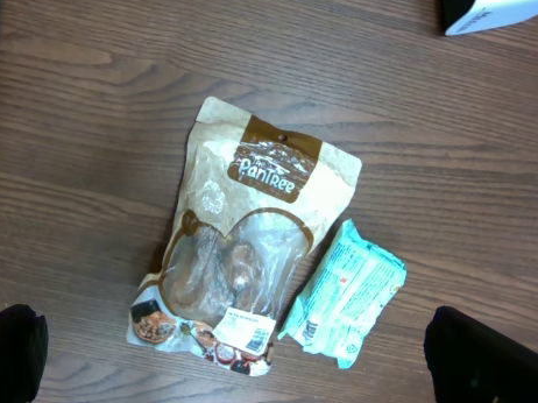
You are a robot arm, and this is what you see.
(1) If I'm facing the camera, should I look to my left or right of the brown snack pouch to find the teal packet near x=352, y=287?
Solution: left
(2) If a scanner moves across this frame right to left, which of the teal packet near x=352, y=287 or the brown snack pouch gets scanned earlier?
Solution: the teal packet
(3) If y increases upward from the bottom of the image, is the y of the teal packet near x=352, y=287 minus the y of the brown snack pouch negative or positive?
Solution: negative
